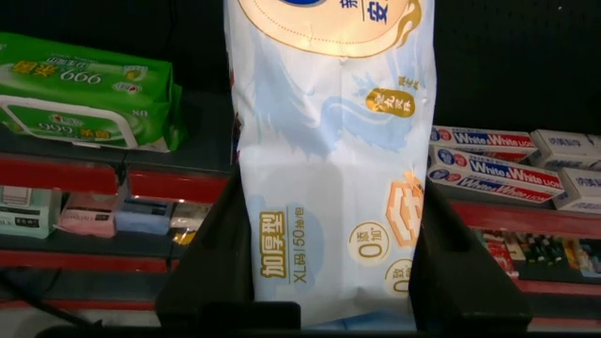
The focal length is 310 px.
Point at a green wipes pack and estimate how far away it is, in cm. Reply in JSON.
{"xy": [92, 98], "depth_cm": 30.5}
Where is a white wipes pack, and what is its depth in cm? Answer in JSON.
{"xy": [332, 76], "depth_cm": 8.0}
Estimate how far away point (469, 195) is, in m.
0.466
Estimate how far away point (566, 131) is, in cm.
59.9
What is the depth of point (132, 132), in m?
0.347
